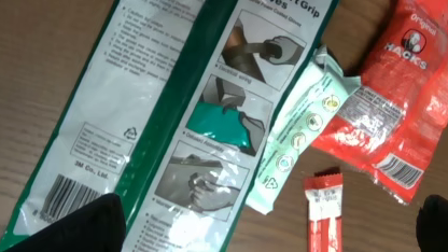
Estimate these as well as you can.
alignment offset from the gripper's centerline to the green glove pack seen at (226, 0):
2.7cm to the left, 2.4cm up
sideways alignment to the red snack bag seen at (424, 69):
11.8cm to the right
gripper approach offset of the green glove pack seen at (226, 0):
16.4cm
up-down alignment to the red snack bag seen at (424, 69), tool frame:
2.9cm down
